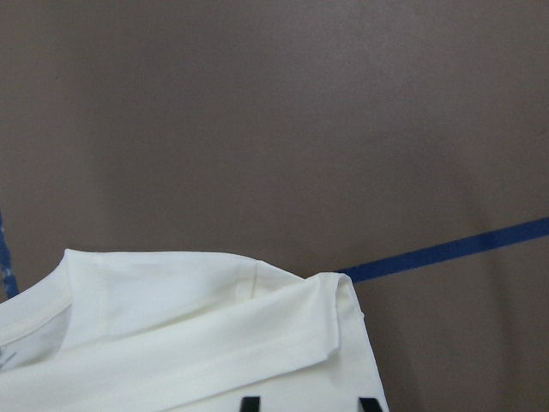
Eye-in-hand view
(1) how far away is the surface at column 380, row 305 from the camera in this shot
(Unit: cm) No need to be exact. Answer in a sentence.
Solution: The camera is 24 centimeters from the surface at column 380, row 305.
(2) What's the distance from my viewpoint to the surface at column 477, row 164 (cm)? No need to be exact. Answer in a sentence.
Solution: Its depth is about 23 centimeters.
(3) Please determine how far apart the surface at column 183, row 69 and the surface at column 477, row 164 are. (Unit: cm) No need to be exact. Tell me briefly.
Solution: Close to 20 centimeters.
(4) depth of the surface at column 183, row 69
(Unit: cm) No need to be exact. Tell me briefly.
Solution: Close to 27 centimeters.
